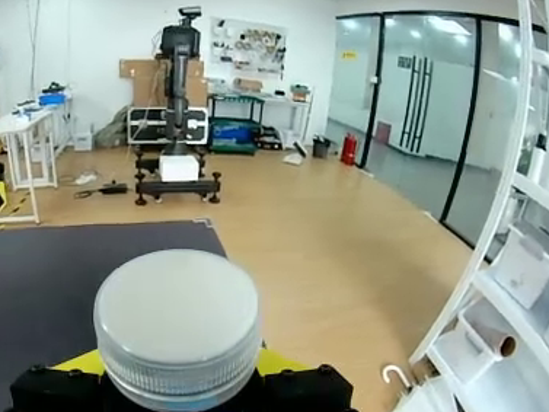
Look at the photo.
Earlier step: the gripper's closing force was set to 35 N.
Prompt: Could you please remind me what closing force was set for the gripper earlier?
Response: It was 35 N.

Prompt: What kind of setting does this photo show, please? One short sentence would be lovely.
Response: It shows an indoor workshop or lab with a light wood-coloured floor.

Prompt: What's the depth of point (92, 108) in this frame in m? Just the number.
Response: 3.32

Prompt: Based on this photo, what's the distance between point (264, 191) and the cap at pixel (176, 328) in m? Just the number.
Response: 2.81

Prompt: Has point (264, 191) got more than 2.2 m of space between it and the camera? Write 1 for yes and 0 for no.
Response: 1

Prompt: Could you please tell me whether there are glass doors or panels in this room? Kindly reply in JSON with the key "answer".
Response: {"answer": "yes"}

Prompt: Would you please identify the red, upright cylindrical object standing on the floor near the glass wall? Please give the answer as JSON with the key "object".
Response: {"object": "fire extinguisher"}

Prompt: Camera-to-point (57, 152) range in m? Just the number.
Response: 2.93

